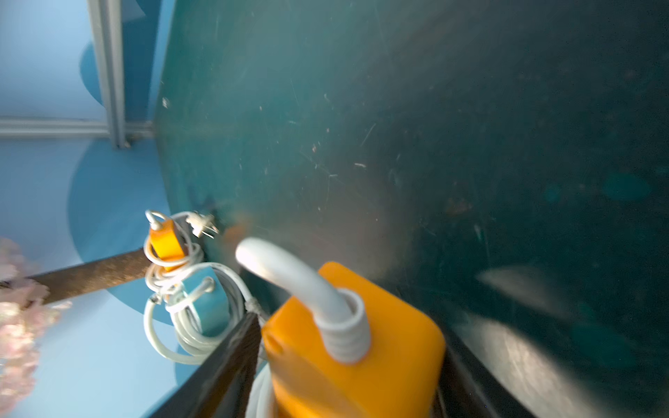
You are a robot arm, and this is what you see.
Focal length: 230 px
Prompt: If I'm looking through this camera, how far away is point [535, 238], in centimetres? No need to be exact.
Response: That's 8 cm.

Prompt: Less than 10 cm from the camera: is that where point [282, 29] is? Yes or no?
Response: no

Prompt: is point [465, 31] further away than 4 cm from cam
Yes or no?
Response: yes

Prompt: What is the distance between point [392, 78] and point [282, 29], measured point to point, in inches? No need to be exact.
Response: Straight line: 4 in.

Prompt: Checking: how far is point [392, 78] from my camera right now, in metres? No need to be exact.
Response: It's roughly 0.11 m from the lens.

